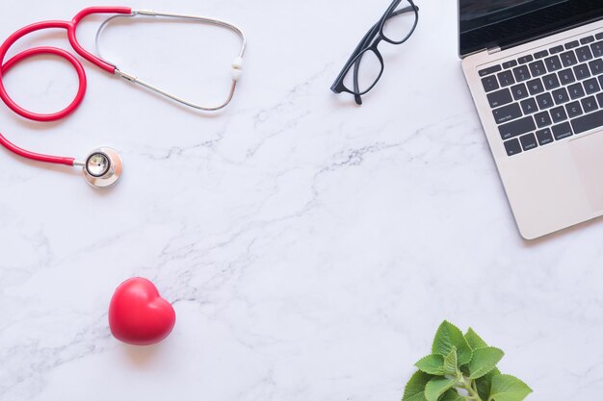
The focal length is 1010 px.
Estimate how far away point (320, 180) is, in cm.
113.2
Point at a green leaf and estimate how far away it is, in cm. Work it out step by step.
Position in the image: (451, 341)
Opposite edges: (437, 329), (470, 360)
Apparent span = sqrt((470 - 437)**2 + (360 - 329)**2) = 45 px
Physical span ~ 4.8 cm
Depth = focal length * physical span / apparent span = 1010 * 4.8 / 45 = 107.7 cm
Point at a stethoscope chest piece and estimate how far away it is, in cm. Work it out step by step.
Position in the image: (102, 167)
Opposite edges: (89, 183), (117, 152)
Apparent span = sqrt((117 - 89)**2 + (183 - 152)**2) = 42 px
Physical span ~ 4.6 cm
Depth = focal length * physical span / apparent span = 1010 * 4.6 / 42 = 110.6 cm
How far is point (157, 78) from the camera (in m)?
1.137
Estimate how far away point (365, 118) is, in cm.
113.9
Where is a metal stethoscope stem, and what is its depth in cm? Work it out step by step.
Position in the image: (190, 17)
Opposite edges: (97, 33), (240, 71)
Apparent span = sqrt((240 - 97)**2 + (71 - 33)**2) = 148 px
Physical span ~ 16.4 cm
Depth = focal length * physical span / apparent span = 1010 * 16.4 / 148 = 111.9 cm
